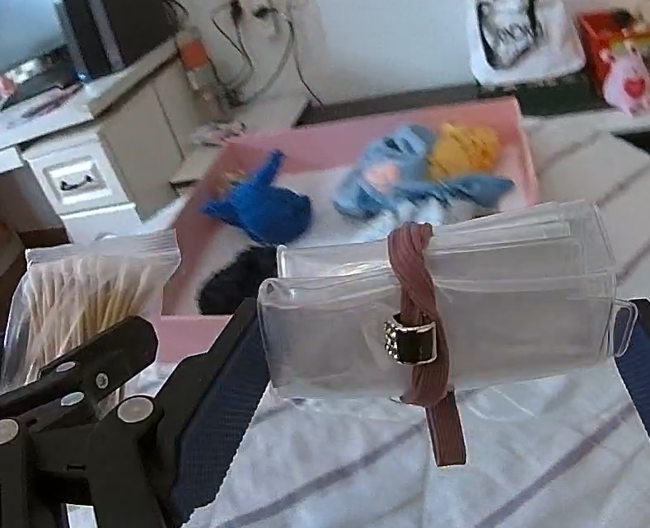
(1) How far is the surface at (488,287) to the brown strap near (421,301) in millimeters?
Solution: About 15 mm.
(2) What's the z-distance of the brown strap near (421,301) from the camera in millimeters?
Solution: About 103 mm.
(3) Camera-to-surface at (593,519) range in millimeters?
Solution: About 189 mm.
